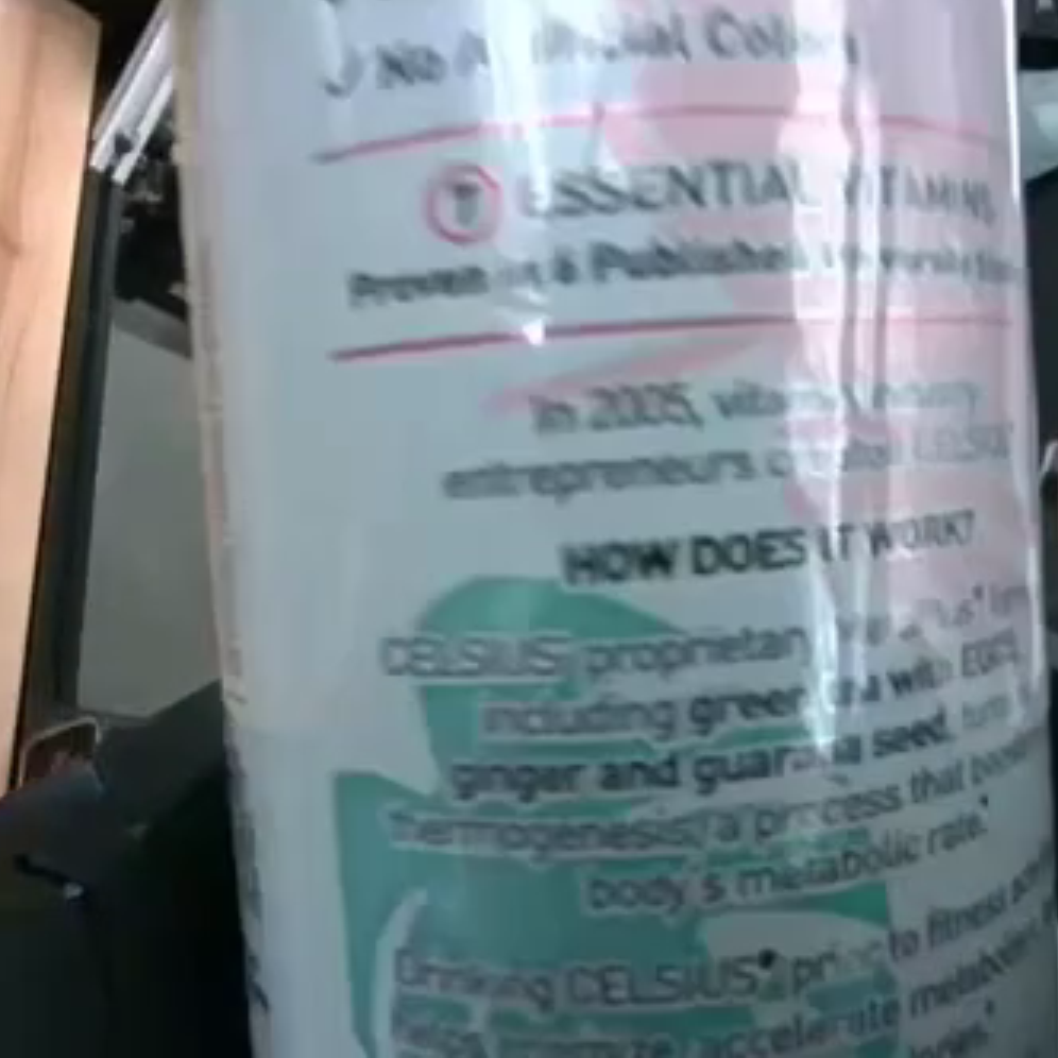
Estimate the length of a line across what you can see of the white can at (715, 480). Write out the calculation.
Actual size ≈ 5.7 cm
Edges: (212, 500), (1030, 469)
Size in pixels = √((1030 − 212)² + (500 − 469)²) = 819 px
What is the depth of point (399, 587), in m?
0.061
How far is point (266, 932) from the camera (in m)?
0.068
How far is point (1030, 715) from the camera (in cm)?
7.4
